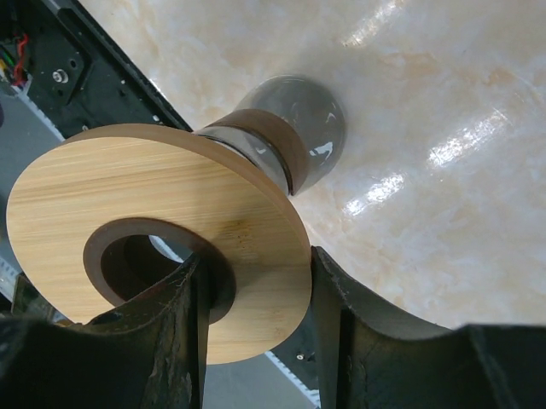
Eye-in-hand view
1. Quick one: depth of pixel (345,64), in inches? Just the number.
9.4
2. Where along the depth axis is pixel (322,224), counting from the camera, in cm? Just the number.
31.1
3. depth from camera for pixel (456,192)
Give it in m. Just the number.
0.252
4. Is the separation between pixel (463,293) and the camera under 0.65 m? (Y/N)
Y.
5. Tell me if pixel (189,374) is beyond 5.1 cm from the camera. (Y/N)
Y.
